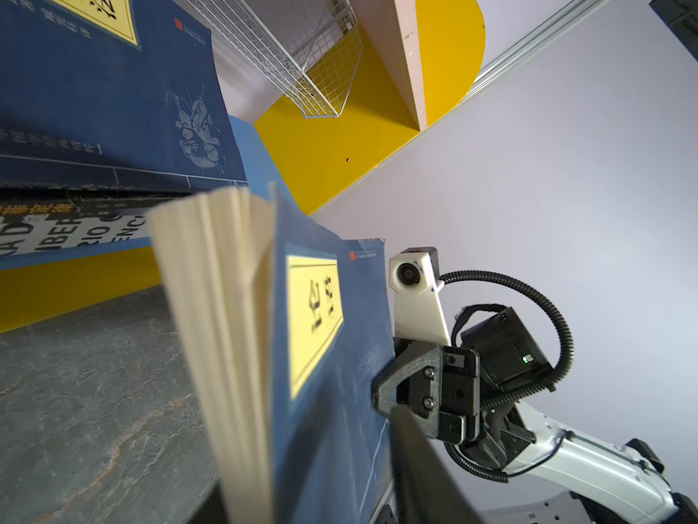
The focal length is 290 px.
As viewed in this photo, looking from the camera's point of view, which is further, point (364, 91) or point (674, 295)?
point (674, 295)

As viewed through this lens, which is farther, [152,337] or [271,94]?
[271,94]

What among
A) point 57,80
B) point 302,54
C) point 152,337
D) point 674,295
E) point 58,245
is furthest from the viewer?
point 674,295

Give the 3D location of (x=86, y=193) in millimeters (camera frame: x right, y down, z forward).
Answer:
(-147, -36, 154)

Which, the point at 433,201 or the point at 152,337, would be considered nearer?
the point at 152,337

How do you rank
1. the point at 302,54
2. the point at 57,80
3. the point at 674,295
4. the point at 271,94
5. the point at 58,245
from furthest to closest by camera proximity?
1. the point at 674,295
2. the point at 271,94
3. the point at 302,54
4. the point at 58,245
5. the point at 57,80

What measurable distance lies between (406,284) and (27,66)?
26.4cm

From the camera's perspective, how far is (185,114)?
21.0cm

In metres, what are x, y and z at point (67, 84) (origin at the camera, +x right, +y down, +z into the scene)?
(-0.148, -0.087, 0.143)

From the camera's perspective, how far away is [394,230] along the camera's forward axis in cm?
89.0

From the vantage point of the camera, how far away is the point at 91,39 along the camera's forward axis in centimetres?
15.6

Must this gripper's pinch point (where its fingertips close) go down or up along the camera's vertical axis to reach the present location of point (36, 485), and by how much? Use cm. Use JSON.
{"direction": "down", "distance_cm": 12.0}

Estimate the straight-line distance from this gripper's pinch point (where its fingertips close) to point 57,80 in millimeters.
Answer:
202

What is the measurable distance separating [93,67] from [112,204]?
0.072m

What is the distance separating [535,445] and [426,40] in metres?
0.527

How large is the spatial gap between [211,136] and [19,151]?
12.6 centimetres

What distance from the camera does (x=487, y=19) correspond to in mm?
655

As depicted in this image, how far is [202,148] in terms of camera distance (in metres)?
0.221

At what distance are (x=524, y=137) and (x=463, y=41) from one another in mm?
428

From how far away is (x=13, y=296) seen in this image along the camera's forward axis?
0.253m

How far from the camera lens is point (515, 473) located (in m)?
0.347

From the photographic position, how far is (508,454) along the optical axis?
331 millimetres

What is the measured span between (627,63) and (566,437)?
2.627 feet

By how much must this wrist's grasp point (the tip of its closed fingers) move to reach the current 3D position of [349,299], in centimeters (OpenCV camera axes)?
(0.7, -3.2, 5.0)

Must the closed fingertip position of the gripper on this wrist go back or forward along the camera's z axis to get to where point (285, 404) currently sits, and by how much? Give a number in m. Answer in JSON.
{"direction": "back", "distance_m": 0.034}

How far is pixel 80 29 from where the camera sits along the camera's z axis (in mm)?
152

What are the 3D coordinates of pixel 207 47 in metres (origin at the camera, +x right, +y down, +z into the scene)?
(-0.121, -0.170, 0.239)
